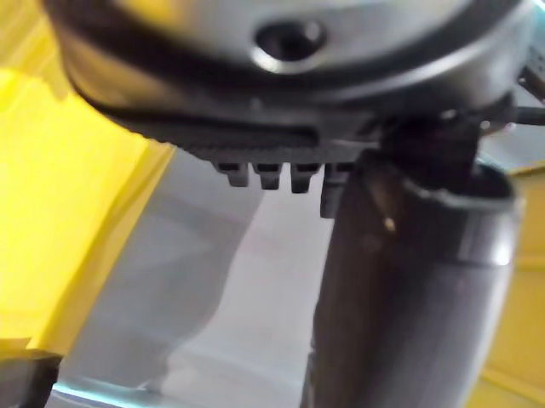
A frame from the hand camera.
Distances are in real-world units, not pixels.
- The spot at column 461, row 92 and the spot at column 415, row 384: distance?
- 5.5 cm
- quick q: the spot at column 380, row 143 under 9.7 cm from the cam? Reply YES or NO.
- YES
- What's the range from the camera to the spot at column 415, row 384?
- 4.9 cm
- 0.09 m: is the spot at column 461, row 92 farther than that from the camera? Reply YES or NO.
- NO
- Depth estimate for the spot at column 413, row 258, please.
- 4.5 cm
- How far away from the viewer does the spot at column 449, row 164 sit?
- 4.7 cm
